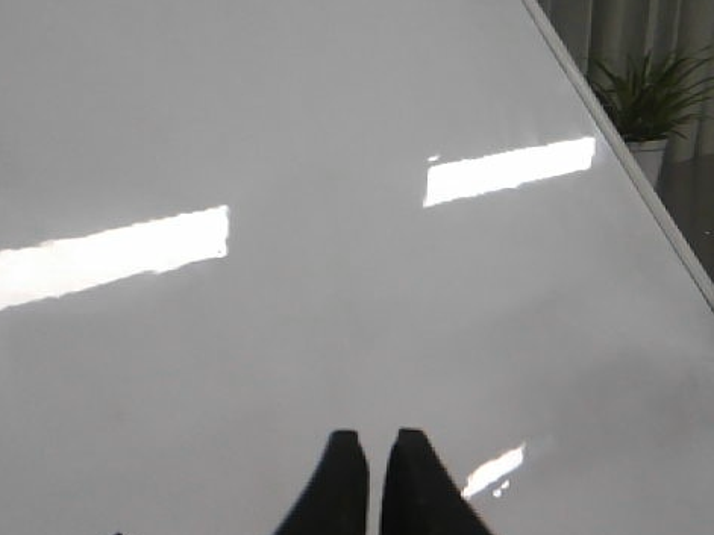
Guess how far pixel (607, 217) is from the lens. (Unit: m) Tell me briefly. About 0.561 meters from the camera.
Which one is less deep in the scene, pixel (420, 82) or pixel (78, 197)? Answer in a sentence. It's pixel (78, 197).
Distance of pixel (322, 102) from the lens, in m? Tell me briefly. 0.478 meters, roughly.
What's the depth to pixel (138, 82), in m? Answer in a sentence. Its depth is about 0.422 meters.
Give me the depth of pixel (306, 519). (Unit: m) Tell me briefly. 0.085 meters, roughly.
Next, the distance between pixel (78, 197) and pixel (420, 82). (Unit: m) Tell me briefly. Roughly 0.254 meters in a straight line.
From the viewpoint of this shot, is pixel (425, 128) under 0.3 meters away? No.
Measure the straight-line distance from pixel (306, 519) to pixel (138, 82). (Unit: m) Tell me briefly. Roughly 0.380 meters.
